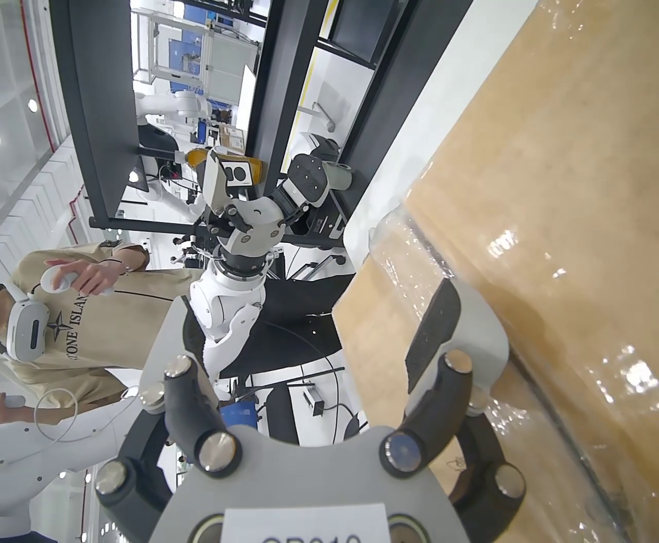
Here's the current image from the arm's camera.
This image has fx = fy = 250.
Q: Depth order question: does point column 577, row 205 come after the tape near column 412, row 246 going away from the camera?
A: no
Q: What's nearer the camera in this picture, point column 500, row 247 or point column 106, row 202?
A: Point column 500, row 247 is nearer.
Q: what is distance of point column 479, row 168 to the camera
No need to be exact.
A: It's about 108 millimeters away.
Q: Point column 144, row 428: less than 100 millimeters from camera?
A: yes
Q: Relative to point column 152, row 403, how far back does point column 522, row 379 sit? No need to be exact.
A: Around 24 millimeters, I think.
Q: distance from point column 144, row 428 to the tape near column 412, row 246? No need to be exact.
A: Estimated: 142 millimeters.
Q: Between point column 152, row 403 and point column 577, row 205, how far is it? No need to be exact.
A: Looks like 150 millimeters.
